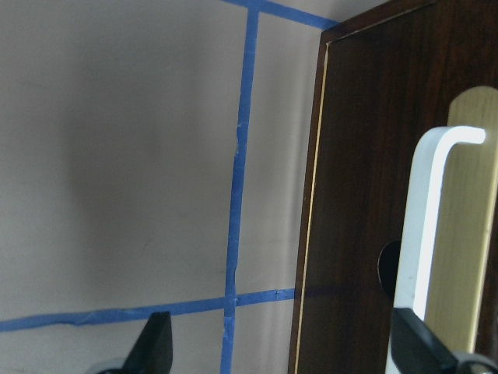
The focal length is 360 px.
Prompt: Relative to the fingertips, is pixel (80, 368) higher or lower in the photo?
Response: lower

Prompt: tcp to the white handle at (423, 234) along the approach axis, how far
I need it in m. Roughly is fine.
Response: 0.01 metres

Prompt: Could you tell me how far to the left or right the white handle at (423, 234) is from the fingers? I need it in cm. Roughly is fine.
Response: right by 7 centimetres

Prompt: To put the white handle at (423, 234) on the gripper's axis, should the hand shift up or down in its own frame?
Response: up

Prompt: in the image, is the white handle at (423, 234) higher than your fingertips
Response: yes

